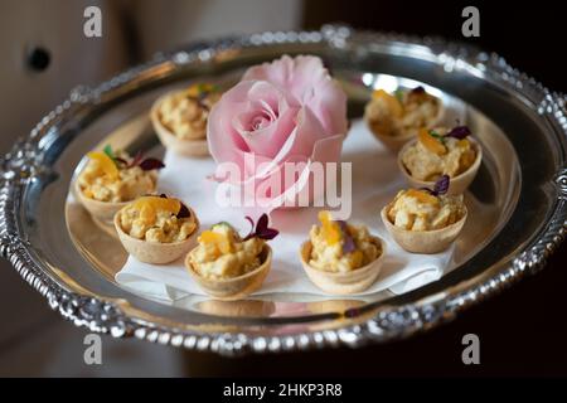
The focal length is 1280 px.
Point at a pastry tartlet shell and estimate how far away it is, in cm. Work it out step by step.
Pixel: (155, 247)
Edge pixels: (120, 241), (194, 246)
Size in pixels = sqrt((194 - 120)**2 + (246 - 241)**2) = 74 px
True size ~ 3.7 cm
Distance = focal length * true size / size in pixels = 1280 * 3.7 / 74 = 64.0 cm
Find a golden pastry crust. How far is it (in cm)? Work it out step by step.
Pixel: (115, 183)
Edge pixels: (77, 179), (154, 184)
Size in pixels = sqrt((154 - 77)**2 + (184 - 179)**2) = 77 px
True size ~ 4.1 cm
Distance = focal length * true size / size in pixels = 1280 * 4.1 / 77 = 68.2 cm
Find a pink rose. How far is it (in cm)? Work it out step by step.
Pixel: (277, 129)
Edge pixels: (241, 194), (320, 59)
Size in pixels = sqrt((320 - 241)**2 + (194 - 59)**2) = 156 px
True size ~ 8.0 cm
Distance = focal length * true size / size in pixels = 1280 * 8.0 / 156 = 65.6 cm
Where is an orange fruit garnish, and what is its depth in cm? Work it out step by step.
Pixel: (158, 204)
Edge pixels: (134, 202), (180, 205)
Size in pixels = sqrt((180 - 134)**2 + (205 - 202)**2) = 46 px
True size ~ 2.4 cm
Distance = focal length * true size / size in pixels = 1280 * 2.4 / 46 = 66.8 cm
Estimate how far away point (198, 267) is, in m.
0.626
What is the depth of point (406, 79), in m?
0.776
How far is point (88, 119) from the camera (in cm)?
76.3
